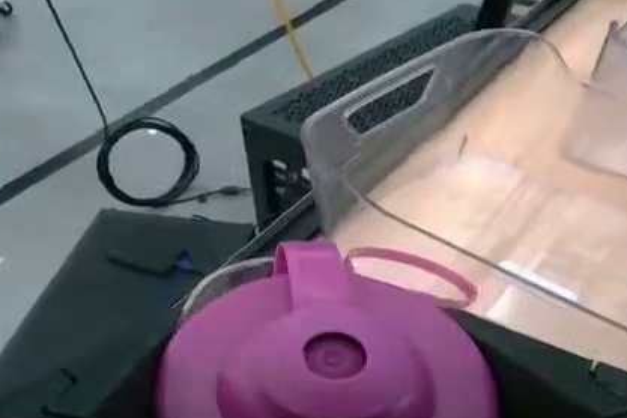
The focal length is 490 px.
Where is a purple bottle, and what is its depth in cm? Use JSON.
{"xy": [328, 405], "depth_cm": 6.9}
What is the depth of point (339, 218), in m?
0.295
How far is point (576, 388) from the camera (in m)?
0.064
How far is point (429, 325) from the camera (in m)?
0.085
